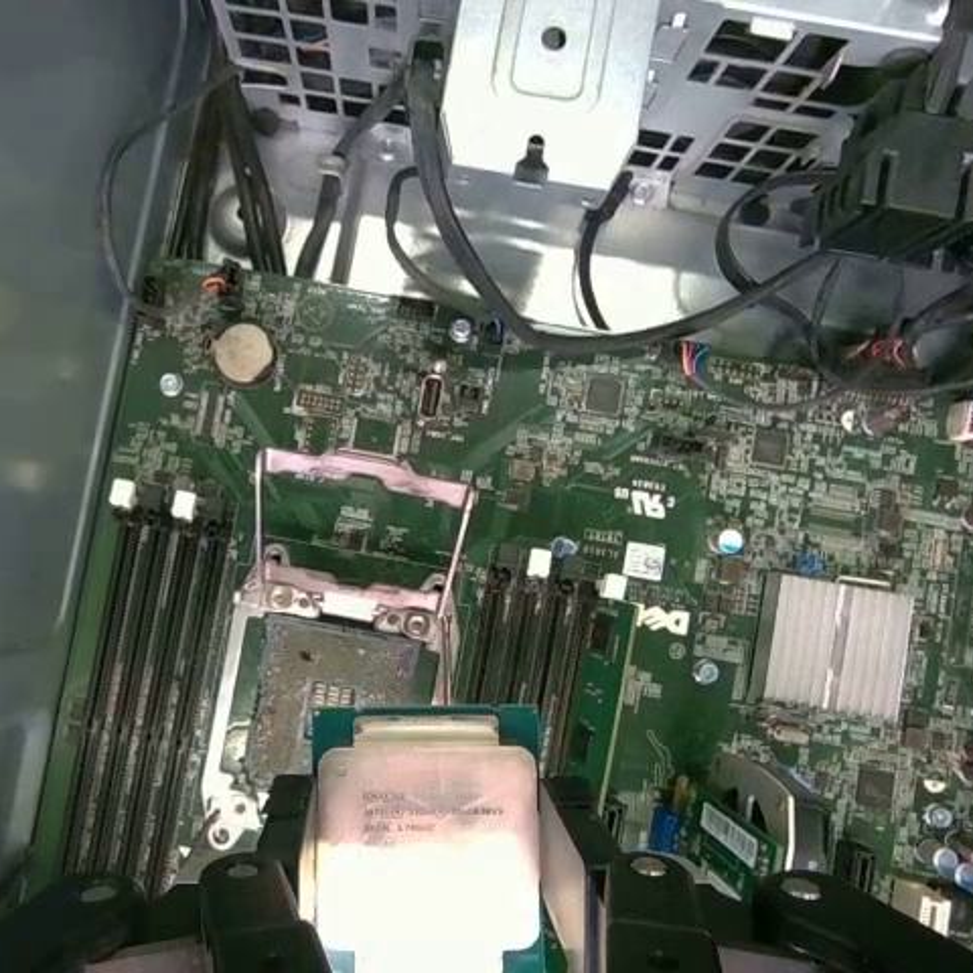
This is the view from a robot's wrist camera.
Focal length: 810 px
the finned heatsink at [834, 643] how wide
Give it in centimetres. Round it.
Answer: Approx. 5 centimeters.
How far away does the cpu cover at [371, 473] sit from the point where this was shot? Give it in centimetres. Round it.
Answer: Approx. 27 centimeters.
